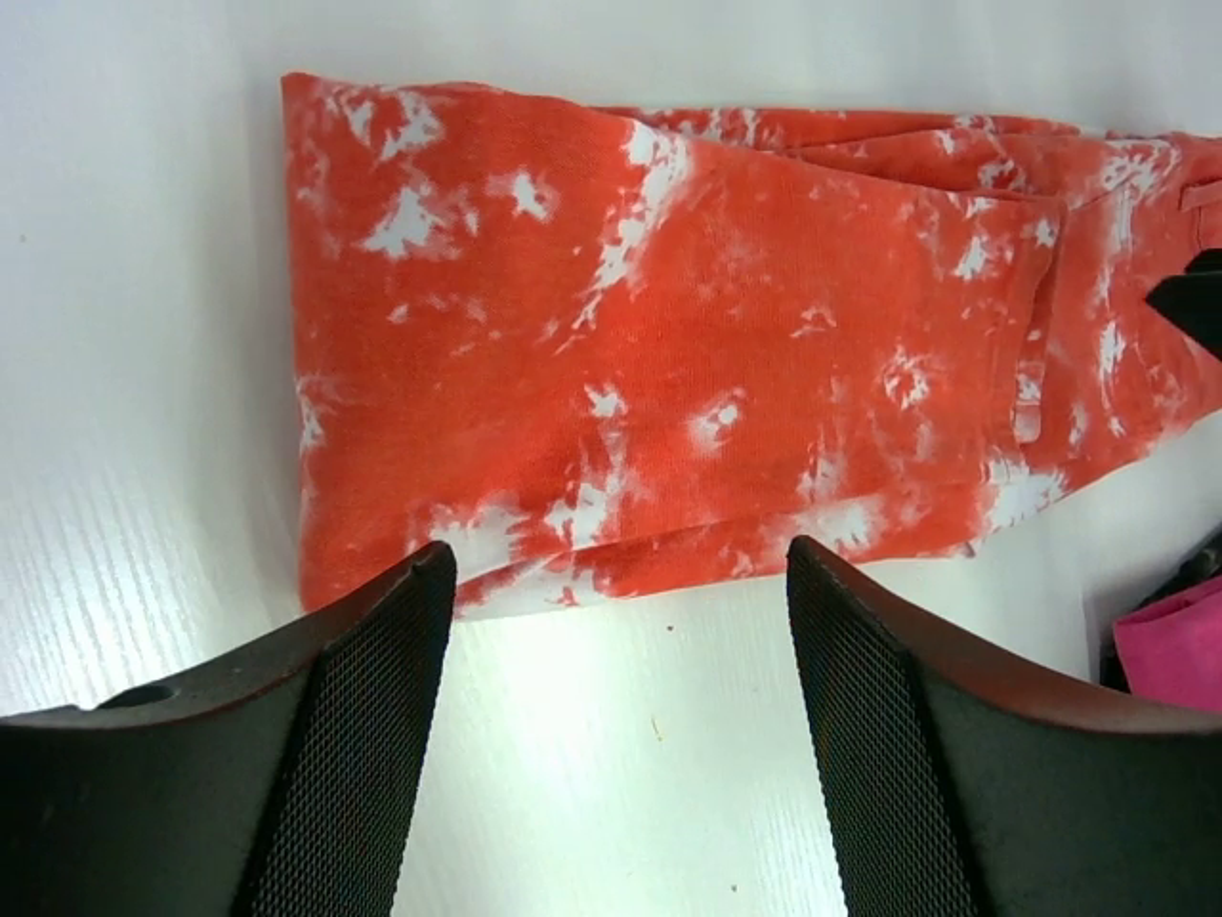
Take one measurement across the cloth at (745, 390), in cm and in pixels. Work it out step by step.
True span ≈ 20.8 cm
Endpoints: (737, 576), (758, 110)
Span in pixels = √((758 − 737)² + (576 − 110)²) = 466 px
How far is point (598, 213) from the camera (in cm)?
25.1
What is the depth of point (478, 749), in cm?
29.5
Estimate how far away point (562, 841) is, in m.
0.314
